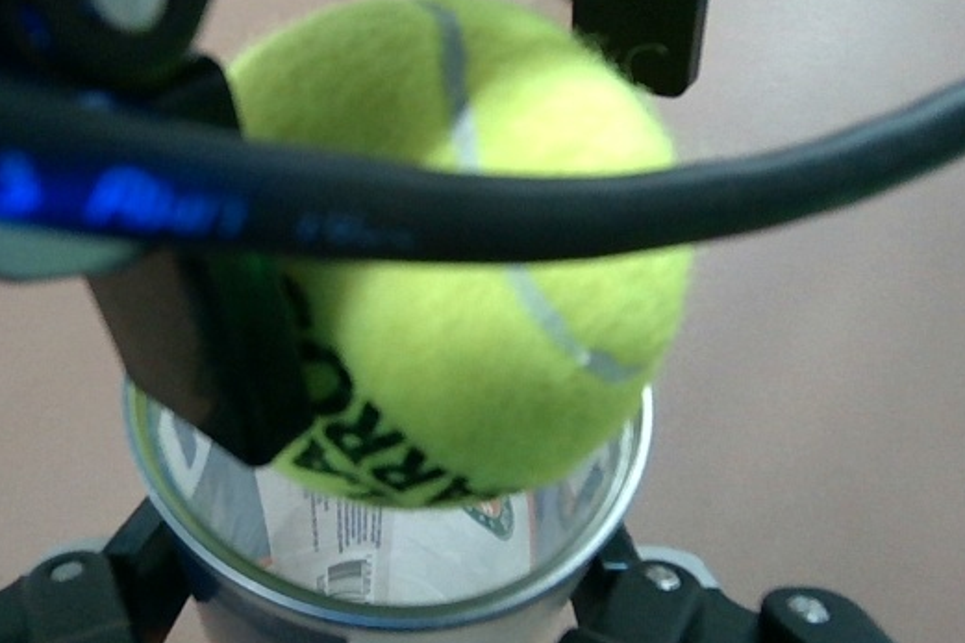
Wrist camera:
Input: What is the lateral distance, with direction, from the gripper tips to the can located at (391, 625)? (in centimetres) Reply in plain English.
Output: 0.5cm right.
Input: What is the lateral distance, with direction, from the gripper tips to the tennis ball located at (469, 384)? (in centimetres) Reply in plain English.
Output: 1.5cm right.
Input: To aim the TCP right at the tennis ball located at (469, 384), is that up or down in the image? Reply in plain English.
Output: Needs to go up.
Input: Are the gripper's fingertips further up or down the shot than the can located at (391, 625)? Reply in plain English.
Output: The gripper's fingertips are further up in the shot.
